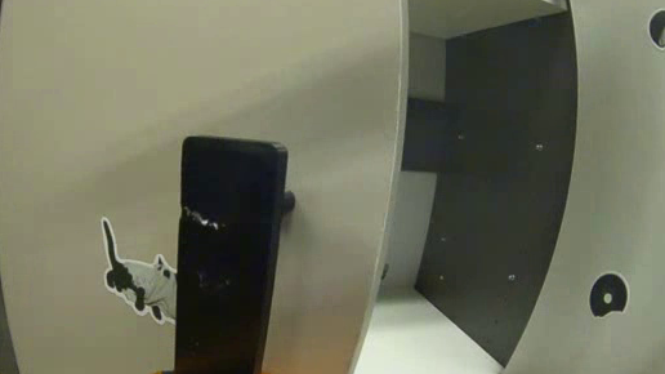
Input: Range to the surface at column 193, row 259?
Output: approx. 94 mm
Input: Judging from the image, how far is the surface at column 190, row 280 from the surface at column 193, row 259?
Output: approx. 6 mm
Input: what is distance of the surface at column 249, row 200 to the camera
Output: approx. 92 mm
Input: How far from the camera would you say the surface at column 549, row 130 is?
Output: approx. 165 mm
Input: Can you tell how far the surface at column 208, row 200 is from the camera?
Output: approx. 92 mm
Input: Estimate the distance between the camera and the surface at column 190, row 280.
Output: approx. 95 mm
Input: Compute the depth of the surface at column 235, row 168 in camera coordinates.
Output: approx. 91 mm
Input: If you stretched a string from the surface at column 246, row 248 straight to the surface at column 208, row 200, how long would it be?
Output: approx. 16 mm
